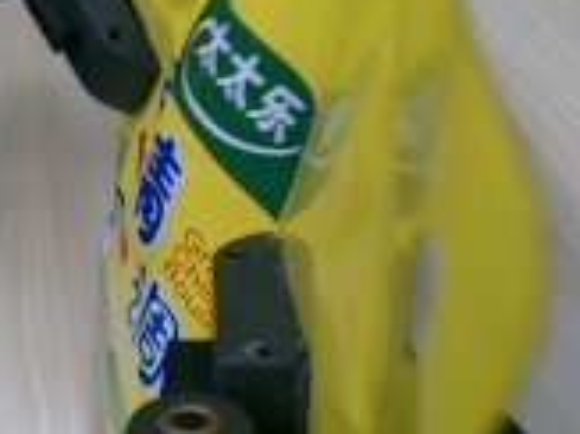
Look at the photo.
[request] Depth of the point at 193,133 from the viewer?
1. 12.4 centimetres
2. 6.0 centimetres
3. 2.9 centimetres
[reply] 1
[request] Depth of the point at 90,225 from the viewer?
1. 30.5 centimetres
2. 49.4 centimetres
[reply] 1
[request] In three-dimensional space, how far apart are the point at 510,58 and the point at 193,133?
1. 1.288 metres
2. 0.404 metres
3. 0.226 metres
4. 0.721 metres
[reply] 3
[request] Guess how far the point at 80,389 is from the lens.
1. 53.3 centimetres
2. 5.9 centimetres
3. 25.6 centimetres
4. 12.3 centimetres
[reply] 3
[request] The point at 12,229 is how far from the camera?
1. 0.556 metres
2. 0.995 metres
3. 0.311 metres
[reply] 3
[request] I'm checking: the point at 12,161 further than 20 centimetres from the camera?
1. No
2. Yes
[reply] 2
